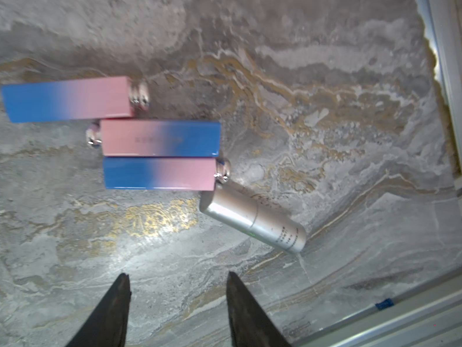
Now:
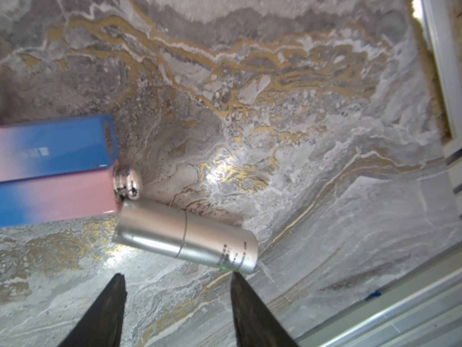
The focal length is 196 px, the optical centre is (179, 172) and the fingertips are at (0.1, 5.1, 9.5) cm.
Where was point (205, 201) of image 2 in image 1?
[265, 195]
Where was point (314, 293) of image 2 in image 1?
[338, 289]
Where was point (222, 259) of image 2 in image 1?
[280, 238]
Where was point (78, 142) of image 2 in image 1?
[203, 136]
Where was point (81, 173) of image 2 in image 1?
[197, 158]
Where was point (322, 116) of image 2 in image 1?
[362, 142]
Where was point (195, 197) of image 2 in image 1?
[258, 190]
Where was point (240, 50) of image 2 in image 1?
[311, 89]
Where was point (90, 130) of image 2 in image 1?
[212, 130]
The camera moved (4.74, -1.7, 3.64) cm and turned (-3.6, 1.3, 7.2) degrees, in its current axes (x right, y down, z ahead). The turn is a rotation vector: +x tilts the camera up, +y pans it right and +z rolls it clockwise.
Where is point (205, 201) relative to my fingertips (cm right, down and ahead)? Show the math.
Match in image 1: (265, 195)
Lens distortion: small
Corrected for the turn = (265, 195) rotated by (3.6, -1.3, -7.2) degrees = (261, 172)
Parallax in x = 261 - 205 = 56 px
Pixels from centre = 261 - 179 = 82 px
Depth = (focal length * move right - pixels from centre * move ahead) / parallax = (196 * 4.74 - 82 * 3.64) / 56 = (929.04 - 298.48) / 56 = 630.56 / 56 = 11.3 cm
Right of the camera ≈ 1.5 cm
Down from the camera ≈ 1.5 cm
Offset = (right, down, depth) - fingertips = (1.5, 1.5, 11.3) - (0.1, 5.1, 9.5) = (1.4, -3.6, 1.8) cm
Between the fingers? no
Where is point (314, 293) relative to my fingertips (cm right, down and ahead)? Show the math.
Match in image 1: (338, 289)
Lens distortion: small
Corrected for the turn = (338, 289) rotated by (3.6, -1.3, -7.2) degrees = (338, 252)
Parallax in y = 252 - 293 = -41 px
Pixels from centre = 252 - 172 = 80 px
Depth = (focal length * move down - pixels from centre * move ahead) / parallax = (196 * (-1.7) - 80 * 3.64) / (-41) = (-333.2 - 291.2) / (-41) = -624.4 / (-41) = 15.2 cm
Right of the camera ≈ 10.5 cm
Down from the camera ≈ 8.7 cm
Offset = (right, down, depth) - fingertips = (10.5, 8.7, 15.2) - (0.1, 5.1, 9.5) = (10.4, 3.6, 5.7) cm
Between the fingers? no
